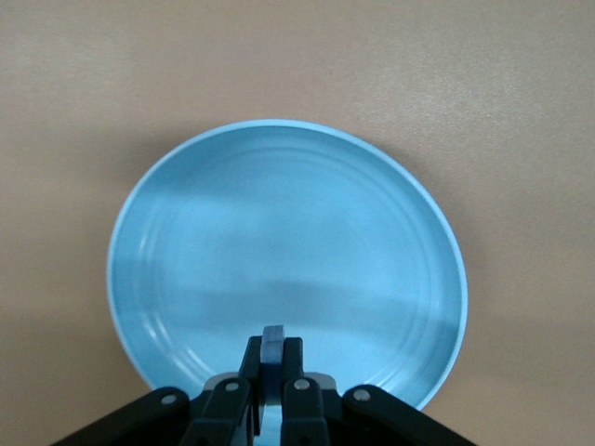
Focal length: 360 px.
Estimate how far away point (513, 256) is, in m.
0.195
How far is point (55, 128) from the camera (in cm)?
21.2
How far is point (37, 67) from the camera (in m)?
0.205
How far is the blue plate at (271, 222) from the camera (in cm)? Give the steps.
Actual size ~ 18.8 cm
Opposite edges: (109, 251), (463, 269)
Size in the image = sqrt((463 - 109)**2 + (269 - 251)**2) = 354 px
Distance from the camera = focal length * actual size / size in the image = 360 * 18.8 / 354 = 19.1 cm
